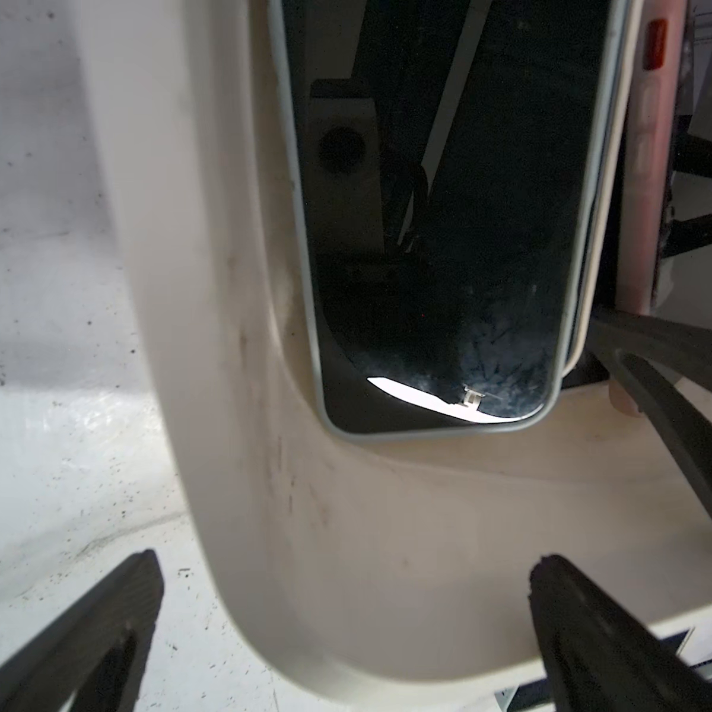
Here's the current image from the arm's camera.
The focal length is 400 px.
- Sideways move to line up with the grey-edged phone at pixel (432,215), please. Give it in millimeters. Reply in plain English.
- Centering the tool tip on the grey-edged phone at pixel (432,215) calls for a sideways translation of 21 mm right.
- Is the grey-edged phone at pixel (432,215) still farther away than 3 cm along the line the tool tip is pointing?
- Yes.
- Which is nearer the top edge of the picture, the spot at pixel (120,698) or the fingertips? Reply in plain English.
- The fingertips are nearer the top of the picture than the spot at pixel (120,698).
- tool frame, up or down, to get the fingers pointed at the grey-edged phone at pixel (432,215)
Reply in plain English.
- For pointing at the grey-edged phone at pixel (432,215), the required vertical shift in the gripper frame is up.
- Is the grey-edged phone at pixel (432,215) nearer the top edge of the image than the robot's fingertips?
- Yes.
